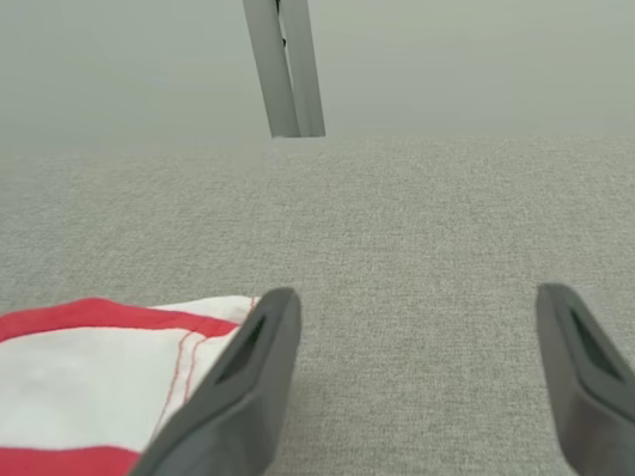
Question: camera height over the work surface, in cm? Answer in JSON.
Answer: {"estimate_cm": 18.0}

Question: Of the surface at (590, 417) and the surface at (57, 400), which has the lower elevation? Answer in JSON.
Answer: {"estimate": "surface at (57, 400)"}

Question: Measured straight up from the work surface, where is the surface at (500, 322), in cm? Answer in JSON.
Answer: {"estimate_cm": 0.0}

